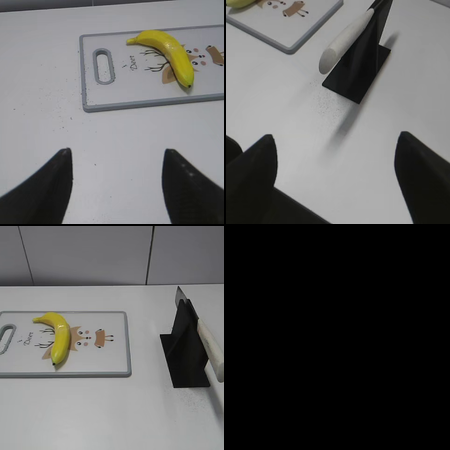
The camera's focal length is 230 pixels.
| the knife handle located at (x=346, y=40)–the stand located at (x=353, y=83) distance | 5.9 inches |
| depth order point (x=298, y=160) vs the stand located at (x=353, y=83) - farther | the stand located at (x=353, y=83) |
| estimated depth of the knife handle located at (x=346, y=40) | 10.8 inches |
